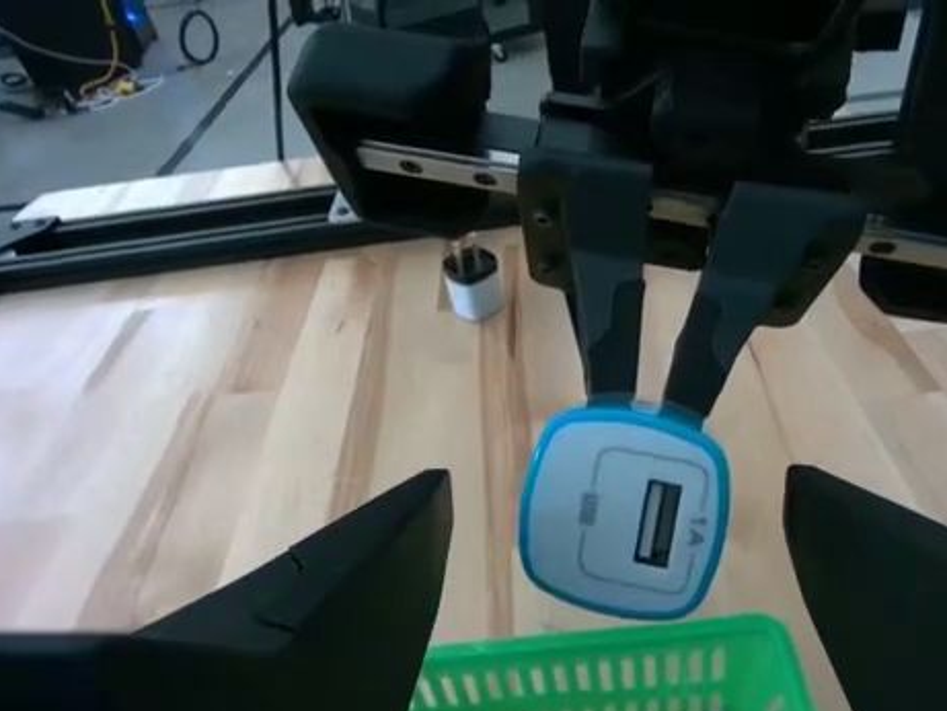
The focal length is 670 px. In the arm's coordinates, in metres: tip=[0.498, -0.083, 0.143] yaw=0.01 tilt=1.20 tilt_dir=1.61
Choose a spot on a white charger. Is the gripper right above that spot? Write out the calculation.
White charger: at (625, 492)
Where the gripper would land: (622, 492)
Offset right in the image ≈ 0.000 m
Offset up in the image ≈ -0.010 m
Image right, in the arm's axes = (cos(yaw), sin(yaw)) = (cos(0.01), sin(0.01)) = (1.000, 0.010)
Image up, in the arm's axes = (-sin(yaw), cos(yaw)) = (-0.010, 1.000)
Move = offset right × image right + offset up × image up = 0.000 × (1.000, 0.010) + (-0.010) × (-0.010, 1.000) = (0.000, -0.010) m
Target = tip + move = (0.498, -0.083) + (0.000, -0.010) = (0.498, -0.093) m
Distance to move = √(0.000² + (-0.010)²) = 0.010 m
Lined up (within 0.02 m)? 0.010 < 0.02, so yes
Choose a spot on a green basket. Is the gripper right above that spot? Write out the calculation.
Green basket: at (576, 685)
Where the gripper would land: (622, 492)
Offset right in the image ≈ -0.018 m
Offset up in the image ≈ 0.023 m, ignoring height (the point only appears below the landing spot because of the viewpoint)
Image right, in the arm's axes = (cos(yaw), sin(yaw)) = (cos(0.01), sin(0.01)) = (1.000, 0.010)
Image up, in the arm's axes = (-sin(yaw), cos(yaw)) = (-0.010, 1.000)
Move = offset right × image right + offset up × image up = -0.018 × (1.000, 0.010) + 0.023 × (-0.010, 1.000) = (-0.018, 0.023) m
Target = tip + move = (0.498, -0.083) + (-0.018, 0.023) = (0.480, -0.060) m
Distance to move = √((-0.018)² + 0.023²) = 0.029 m
Lined up (within 0.02 m)? 0.029 ≥ 0.02, so no
